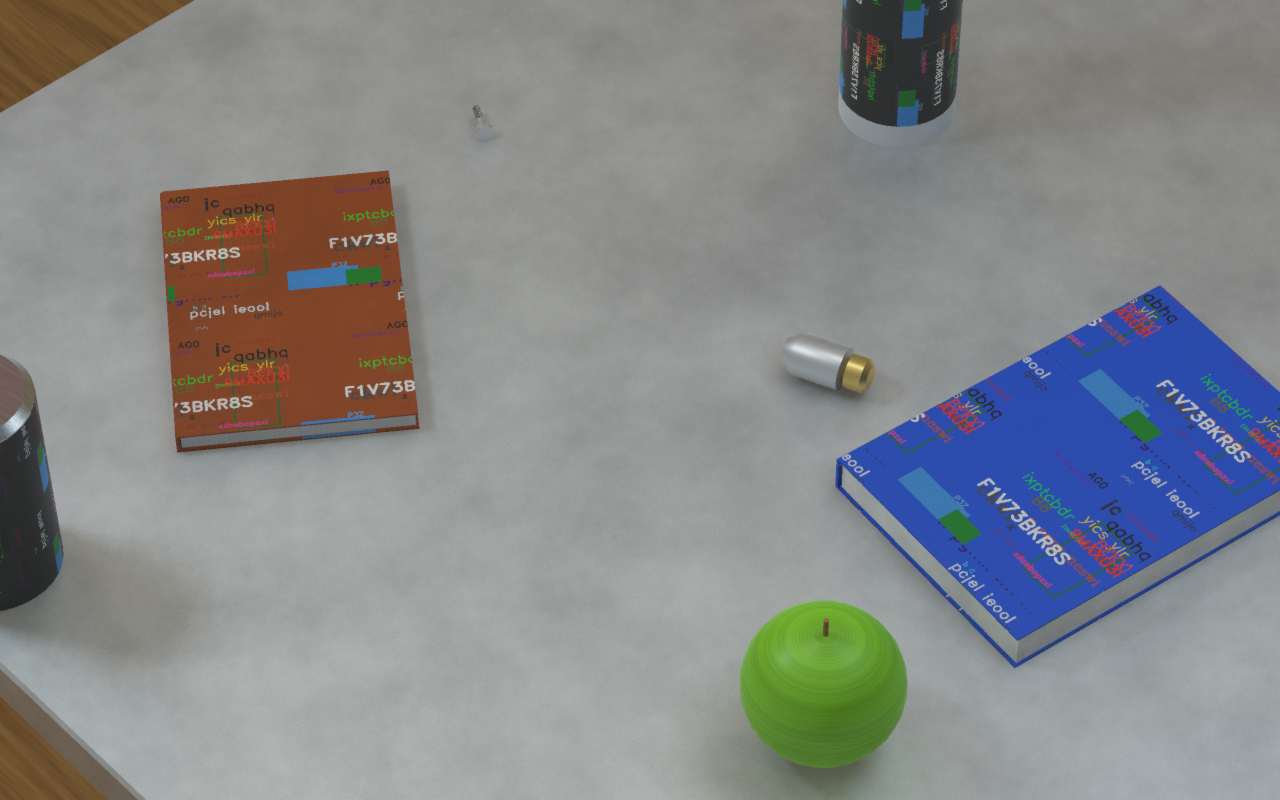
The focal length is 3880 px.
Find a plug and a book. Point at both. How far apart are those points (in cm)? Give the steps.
Plug: pixel (827, 362), depth ≈ 193.5 cm
Book: pixel (286, 312), depth ≈ 197.3 cm
Difference across the image ≈ 27.4 cm
Depth difference = 197.3 - 193.5 = 3.8 cm
Straight-line distance = sqrt(difference across the image^2 + depth difference^2) = sqrt(27.4^2 + 3.8^2) = 27.7 cm
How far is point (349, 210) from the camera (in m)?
2.02
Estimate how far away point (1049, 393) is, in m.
1.92
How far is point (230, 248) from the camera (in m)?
2.00
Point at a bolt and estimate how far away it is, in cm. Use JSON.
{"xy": [483, 126], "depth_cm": 206.9}
